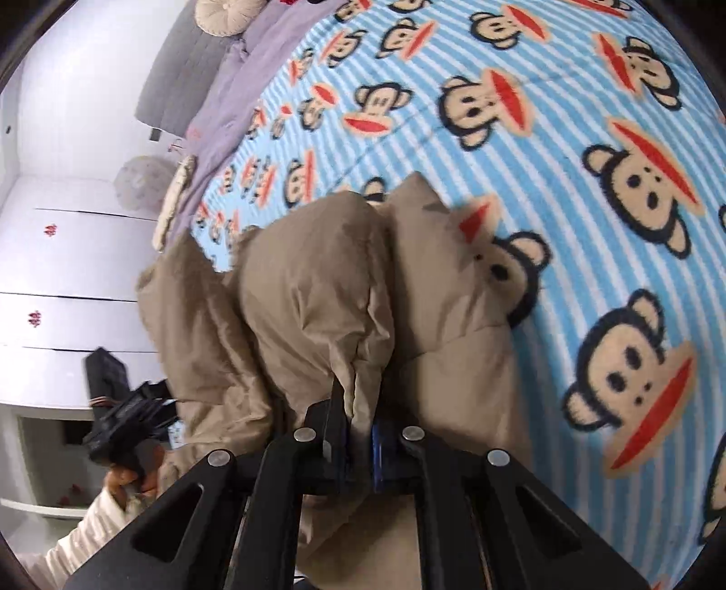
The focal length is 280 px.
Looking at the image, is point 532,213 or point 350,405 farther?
point 532,213

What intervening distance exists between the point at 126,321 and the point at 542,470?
224.0 centimetres

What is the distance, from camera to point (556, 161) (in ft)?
0.361

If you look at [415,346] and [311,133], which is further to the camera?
[311,133]

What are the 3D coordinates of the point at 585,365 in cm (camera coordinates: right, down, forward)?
(11.2, 2.7, 10.1)

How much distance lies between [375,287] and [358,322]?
1.7 cm

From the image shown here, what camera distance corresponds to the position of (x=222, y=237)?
508 mm

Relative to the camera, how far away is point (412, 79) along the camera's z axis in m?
0.180

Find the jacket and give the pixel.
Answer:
(317, 281)

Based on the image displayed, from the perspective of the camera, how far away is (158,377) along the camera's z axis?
5.191ft

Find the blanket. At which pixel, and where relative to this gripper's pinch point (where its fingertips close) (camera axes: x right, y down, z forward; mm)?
(567,181), offset (114, -106, -22)

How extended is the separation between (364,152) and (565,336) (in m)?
0.209

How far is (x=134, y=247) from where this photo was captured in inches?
65.99

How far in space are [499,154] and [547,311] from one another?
0.320 feet

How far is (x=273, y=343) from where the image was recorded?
13.1cm

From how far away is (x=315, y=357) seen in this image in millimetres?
119

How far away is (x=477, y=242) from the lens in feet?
0.484

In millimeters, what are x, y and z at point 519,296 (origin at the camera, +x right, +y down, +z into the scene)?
(87, -7, 129)

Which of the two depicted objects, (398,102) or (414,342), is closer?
(414,342)
